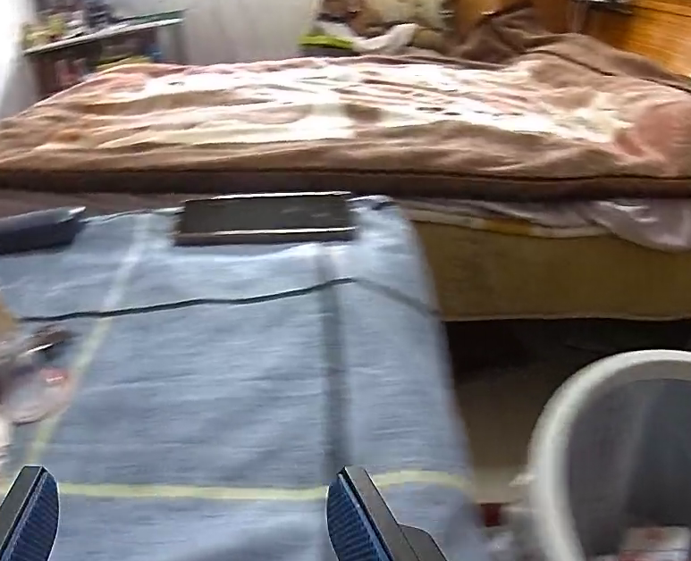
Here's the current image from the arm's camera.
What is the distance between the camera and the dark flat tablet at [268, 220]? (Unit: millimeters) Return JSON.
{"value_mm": 471}
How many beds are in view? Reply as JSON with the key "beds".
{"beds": 1}
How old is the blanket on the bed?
The photo can't show how old the blanket is.
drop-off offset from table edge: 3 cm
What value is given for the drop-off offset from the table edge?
3 cm
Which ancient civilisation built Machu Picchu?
The Inca
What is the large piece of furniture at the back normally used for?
Sleeping on
